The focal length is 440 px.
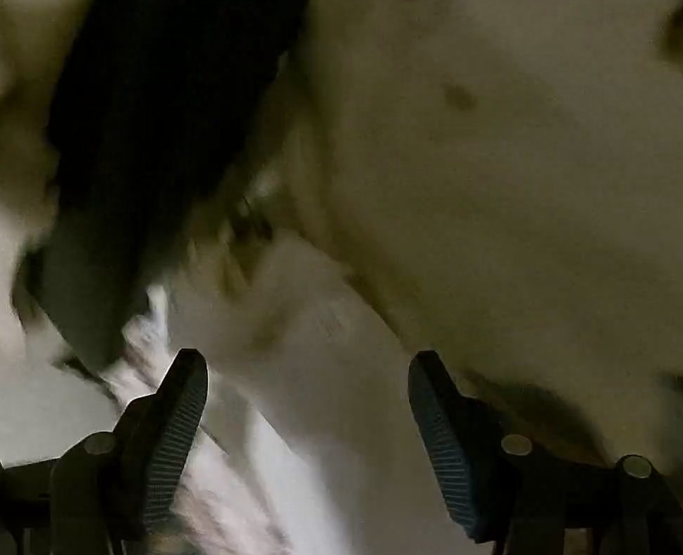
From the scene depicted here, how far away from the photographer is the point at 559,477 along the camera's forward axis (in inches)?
2.53

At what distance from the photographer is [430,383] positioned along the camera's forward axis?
9.7cm

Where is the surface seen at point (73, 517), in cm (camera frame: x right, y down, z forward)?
(-4.1, 3.9, 5.1)

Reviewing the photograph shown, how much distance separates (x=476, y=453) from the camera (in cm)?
7.4

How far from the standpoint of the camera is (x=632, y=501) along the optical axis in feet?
0.182

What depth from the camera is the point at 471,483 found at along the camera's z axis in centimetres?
7.0

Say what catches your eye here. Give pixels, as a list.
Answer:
- black cloth (168, 65)

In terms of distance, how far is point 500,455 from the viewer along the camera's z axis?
0.237 feet

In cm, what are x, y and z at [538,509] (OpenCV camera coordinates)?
(3.2, 3.8, 5.8)

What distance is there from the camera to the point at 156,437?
7.8 centimetres

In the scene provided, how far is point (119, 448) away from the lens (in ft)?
0.234
